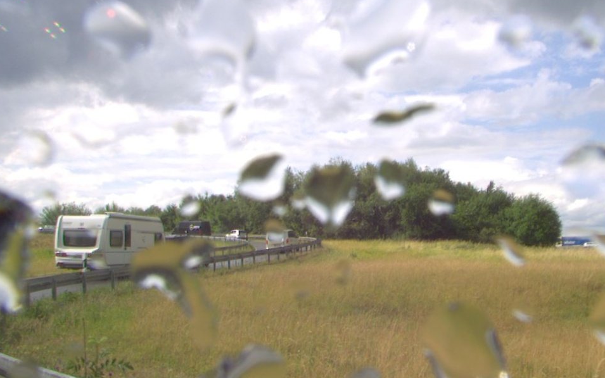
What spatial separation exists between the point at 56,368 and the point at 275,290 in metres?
13.3

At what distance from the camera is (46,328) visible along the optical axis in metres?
11.7

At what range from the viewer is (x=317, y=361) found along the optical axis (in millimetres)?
8785

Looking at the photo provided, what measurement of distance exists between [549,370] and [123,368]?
242 inches

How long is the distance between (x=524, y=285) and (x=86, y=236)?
17767 mm

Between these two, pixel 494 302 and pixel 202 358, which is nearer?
pixel 202 358

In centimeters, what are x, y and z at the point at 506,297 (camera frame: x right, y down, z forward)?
(724, 366, 2141)

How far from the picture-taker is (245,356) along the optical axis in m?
9.37

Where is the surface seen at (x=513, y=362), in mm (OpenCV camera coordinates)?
(3500, 2754, 9930)

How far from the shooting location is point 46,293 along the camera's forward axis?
16.9m

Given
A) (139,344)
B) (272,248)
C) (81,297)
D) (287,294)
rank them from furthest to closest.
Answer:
1. (272,248)
2. (287,294)
3. (81,297)
4. (139,344)

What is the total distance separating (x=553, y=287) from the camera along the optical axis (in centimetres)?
2306

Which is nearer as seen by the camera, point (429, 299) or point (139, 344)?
point (139, 344)

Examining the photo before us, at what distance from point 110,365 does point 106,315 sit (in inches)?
226

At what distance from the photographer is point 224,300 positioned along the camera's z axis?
59.3 feet

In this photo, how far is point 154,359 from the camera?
365 inches

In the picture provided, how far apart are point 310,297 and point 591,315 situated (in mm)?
8812

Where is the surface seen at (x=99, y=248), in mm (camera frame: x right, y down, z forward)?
(-8125, 2337, 25410)

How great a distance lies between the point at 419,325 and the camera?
15.4m

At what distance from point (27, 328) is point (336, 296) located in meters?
10.7

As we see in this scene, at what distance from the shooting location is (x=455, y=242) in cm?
7117

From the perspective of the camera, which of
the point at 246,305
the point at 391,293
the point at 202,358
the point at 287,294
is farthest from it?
the point at 391,293

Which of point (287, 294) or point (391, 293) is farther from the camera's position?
point (391, 293)
